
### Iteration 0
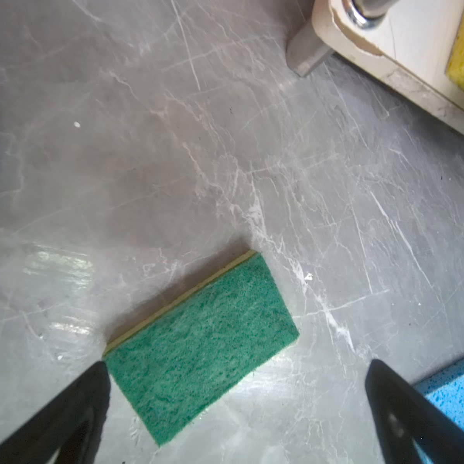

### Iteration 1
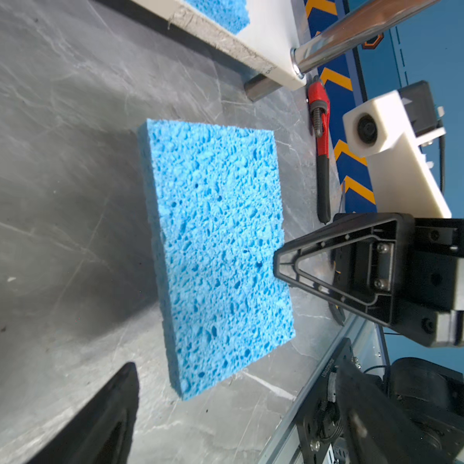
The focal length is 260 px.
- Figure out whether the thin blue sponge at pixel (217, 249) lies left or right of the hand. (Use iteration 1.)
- Left.
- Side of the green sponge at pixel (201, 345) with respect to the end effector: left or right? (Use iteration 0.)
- Left.
